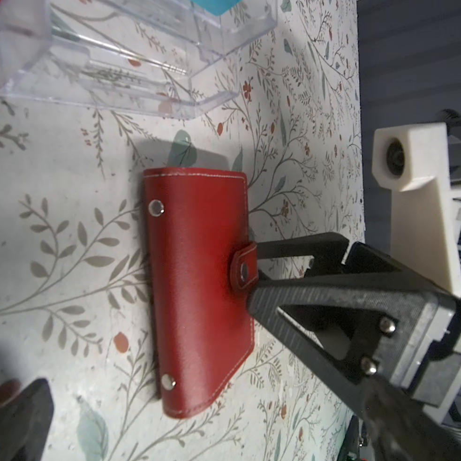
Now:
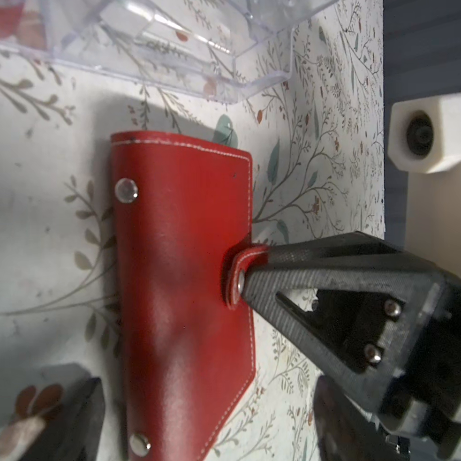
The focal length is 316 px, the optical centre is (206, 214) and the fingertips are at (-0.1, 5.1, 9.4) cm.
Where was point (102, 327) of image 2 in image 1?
[60, 327]
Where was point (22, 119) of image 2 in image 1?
out of view
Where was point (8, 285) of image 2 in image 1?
out of view
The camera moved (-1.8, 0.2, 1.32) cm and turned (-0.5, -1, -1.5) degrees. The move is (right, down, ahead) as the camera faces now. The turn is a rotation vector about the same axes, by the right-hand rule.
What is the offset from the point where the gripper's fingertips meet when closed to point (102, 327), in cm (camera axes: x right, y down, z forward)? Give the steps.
Match in image 1: (60, 327)
Lens distortion: small
With the camera's turn undone = (60, 327) rotated by (0.5, 1, 1.5) degrees = (64, 319)
Disparity in x = 64 - 102 = -38 px
Pixels from centre = 64 - 206 = -142 px
Depth = (focal length * move right - pixels from centre * move ahead) / disparity = (316 * (-1.8) - (-142) * 1.32) / (-38) = (-568.8 - (-187.44)) / (-38) = -381.36 / (-38) = 10.0 cm
Right of the camera: about -3.3 cm
Down from the camera: about 3.4 cm
Offset = (right, down, depth) - fingertips = (-3.3, 3.4, 10.0) - (-0.1, 5.1, 9.4) = (-3.2, -1.7, 0.6) cm
Between the fingers? maybe
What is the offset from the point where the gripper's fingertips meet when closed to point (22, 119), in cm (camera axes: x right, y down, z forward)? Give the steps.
Match in image 1: out of view, so can't triangulate
Depth: about 8.0 cm
Right of the camera = (x - centre x) * depth / focal length = (22 - 206) * 8.0 / 316 = -4.7 cm
Down from the camera = (y - centre y) * depth / focal length = (119 - 214) * 8.0 / 316 = -2.4 cm
Offset = (right, down, depth) - fingertips = (-4.7, -2.4, 8.0) - (-0.1, 5.1, 9.4) = (-4.6, -7.5, -1.4) cm
Between the fingers? no
